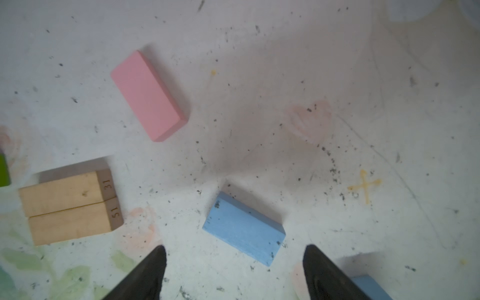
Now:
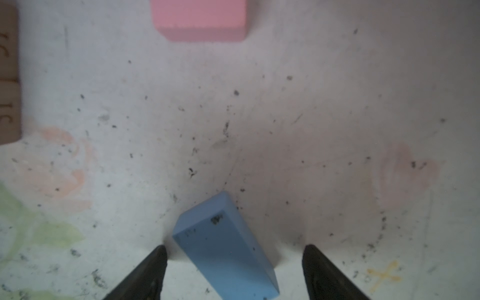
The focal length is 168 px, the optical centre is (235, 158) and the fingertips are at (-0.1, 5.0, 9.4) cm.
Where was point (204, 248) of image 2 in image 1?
[221, 225]
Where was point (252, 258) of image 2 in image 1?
[252, 218]
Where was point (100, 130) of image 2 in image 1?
[152, 197]
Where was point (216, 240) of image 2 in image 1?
[224, 217]
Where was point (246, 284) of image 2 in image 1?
[260, 238]
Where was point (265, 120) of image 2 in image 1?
[216, 144]
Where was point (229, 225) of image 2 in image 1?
[226, 204]
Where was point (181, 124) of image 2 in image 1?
[182, 171]
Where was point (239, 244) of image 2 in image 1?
[237, 212]
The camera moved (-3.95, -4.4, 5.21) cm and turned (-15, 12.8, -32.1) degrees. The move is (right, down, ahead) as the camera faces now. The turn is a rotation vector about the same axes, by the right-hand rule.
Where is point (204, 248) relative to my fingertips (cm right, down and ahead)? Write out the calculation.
Same point in image 1: (221, 225)
Lens distortion: small
Without the rotation = (221, 225) rotated by (15, -12.8, 32.1) degrees = (163, 155)
Disparity in y = 155 - 248 = -93 px
Pixels from centre = 155 - 158 = -3 px
Depth = (focal length × move down - pixels from centre × move ahead) / disparity = (168 × (-4.4) - (-3) × 5.21) / (-93) = (-739.2 - (-15.63)) / (-93) = -723.57 / (-93) = 7.8 cm
Right of the camera ≈ -1.4 cm
Down from the camera ≈ 3.9 cm
From the fingertips = (right, down, depth) - fingertips = (-1.4, 3.9, 7.8) - (-0.1, 5.0, 9.4) = (-1.3, -1.1, -1.6) cm
If I closed now, would that point be between the fingertips? no
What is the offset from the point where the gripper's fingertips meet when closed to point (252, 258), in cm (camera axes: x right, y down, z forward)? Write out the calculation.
Same point in image 1: (252, 218)
Lens distortion: small
Without the rotation = (252, 218) rotated by (15, -12.8, 32.1) degrees = (195, 164)
Disparity in y = 164 - 258 = -94 px
Pixels from centre = 164 - 158 = 6 px
Depth = (focal length × move down - pixels from centre × move ahead) / disparity = (168 × (-4.4) - 6 × 5.21) / (-94) = (-739.2 - 31.26) / (-94) = -770.46 / (-94) = 8.2 cm
Right of the camera ≈ 0.8 cm
Down from the camera ≈ 4.5 cm
From the fingertips = (right, down, depth) - fingertips = (0.8, 4.5, 8.2) - (-0.1, 5.0, 9.4) = (0.9, -0.5, -1.2) cm
If I closed now, would that point be between the fingertips? maybe
